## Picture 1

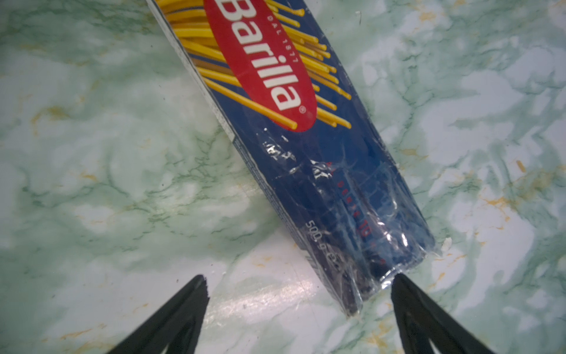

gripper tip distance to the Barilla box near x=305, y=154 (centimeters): 6
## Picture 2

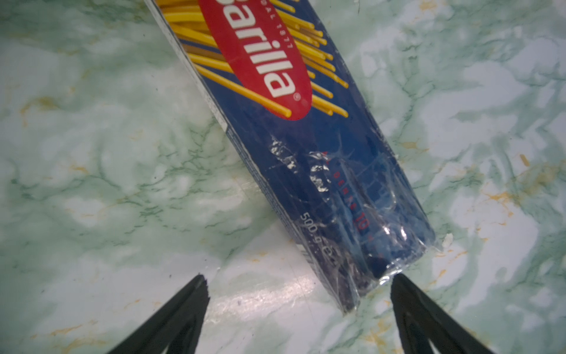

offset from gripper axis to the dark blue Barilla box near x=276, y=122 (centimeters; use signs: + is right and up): (-1, 7)
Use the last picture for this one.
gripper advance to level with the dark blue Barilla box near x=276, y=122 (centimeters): 3
